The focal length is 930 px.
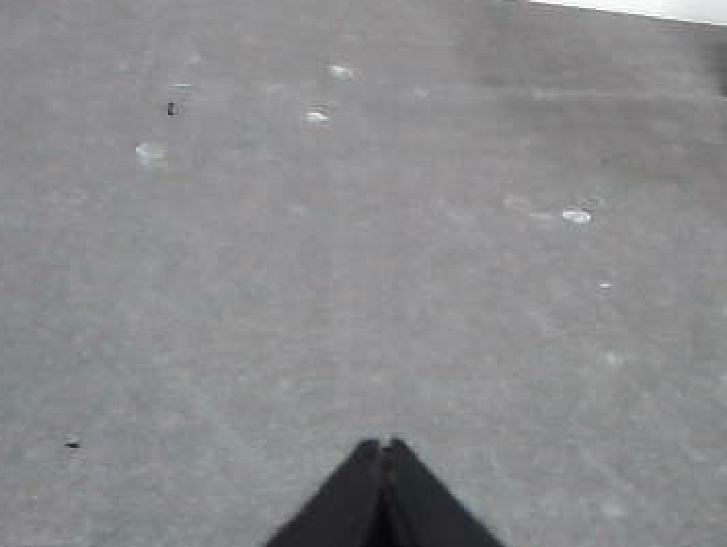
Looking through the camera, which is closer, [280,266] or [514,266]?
[280,266]

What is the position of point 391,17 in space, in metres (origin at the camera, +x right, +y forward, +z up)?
(0.020, 0.658, 0.180)

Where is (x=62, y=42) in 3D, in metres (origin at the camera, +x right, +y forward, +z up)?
(-0.169, 0.531, 0.130)

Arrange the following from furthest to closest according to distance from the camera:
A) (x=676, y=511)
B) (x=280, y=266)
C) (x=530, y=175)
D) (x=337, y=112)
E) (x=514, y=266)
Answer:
(x=337, y=112), (x=530, y=175), (x=514, y=266), (x=280, y=266), (x=676, y=511)

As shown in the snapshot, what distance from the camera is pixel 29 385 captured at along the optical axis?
11.80 inches

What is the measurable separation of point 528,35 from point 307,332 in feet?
1.32

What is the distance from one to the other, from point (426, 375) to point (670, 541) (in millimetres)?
98

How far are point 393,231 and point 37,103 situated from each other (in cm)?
19.1

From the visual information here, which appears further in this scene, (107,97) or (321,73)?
(321,73)

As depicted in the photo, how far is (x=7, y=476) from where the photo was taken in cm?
26.8

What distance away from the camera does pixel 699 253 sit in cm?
43.8

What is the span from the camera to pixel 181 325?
335mm

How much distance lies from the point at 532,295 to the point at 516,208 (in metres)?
0.07

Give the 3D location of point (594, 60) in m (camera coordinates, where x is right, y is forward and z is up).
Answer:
(0.159, 0.643, 0.147)

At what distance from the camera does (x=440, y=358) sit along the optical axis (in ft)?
1.12

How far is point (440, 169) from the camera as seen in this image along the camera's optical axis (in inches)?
18.56

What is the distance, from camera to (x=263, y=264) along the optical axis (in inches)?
14.81

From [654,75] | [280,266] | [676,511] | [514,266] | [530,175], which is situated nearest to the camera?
[676,511]

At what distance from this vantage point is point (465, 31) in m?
0.65

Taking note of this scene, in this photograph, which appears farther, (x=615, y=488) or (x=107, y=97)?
(x=107, y=97)

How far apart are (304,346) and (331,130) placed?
0.18m

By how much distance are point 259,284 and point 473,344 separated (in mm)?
86

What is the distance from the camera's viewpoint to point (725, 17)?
2.532 feet
